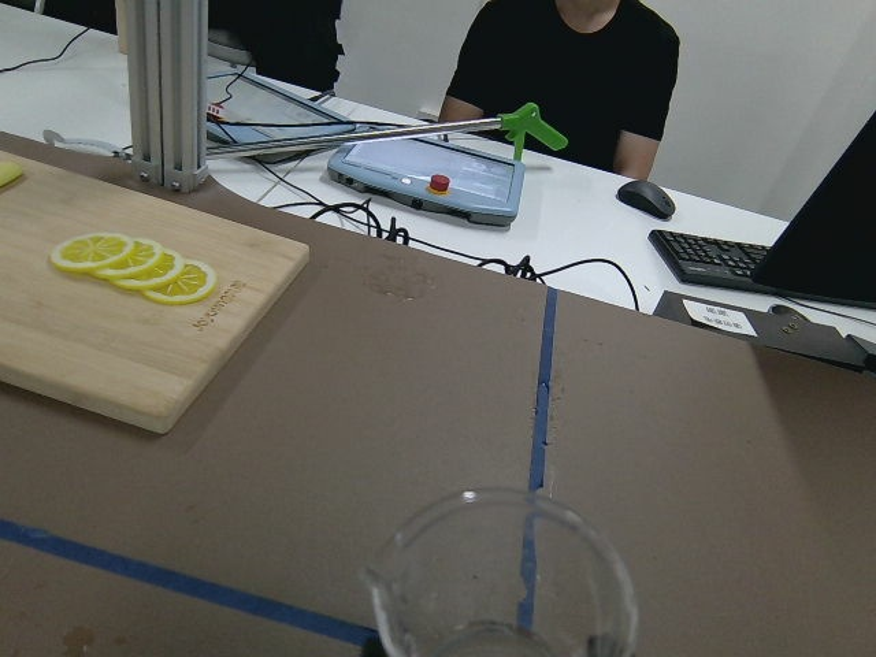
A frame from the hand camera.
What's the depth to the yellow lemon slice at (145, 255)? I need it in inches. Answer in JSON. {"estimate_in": 19.4}
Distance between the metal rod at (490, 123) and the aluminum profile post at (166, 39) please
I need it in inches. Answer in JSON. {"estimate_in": 25.0}
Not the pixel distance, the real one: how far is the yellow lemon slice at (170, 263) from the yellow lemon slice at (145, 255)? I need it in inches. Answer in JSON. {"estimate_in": 0.8}
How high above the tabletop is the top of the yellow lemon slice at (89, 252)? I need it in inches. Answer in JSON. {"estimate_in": 1.2}
